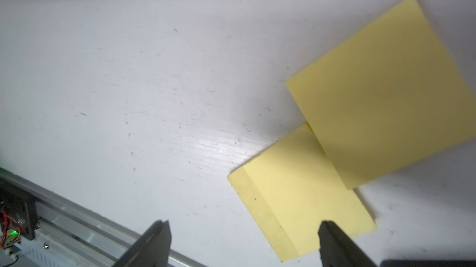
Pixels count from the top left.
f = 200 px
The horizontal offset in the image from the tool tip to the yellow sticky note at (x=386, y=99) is 3.3 inches to the right.
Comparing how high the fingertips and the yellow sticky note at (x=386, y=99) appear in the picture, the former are lower.
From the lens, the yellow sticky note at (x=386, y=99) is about 4.6 inches away.
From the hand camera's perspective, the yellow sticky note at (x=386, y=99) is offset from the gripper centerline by 1.7 inches up.
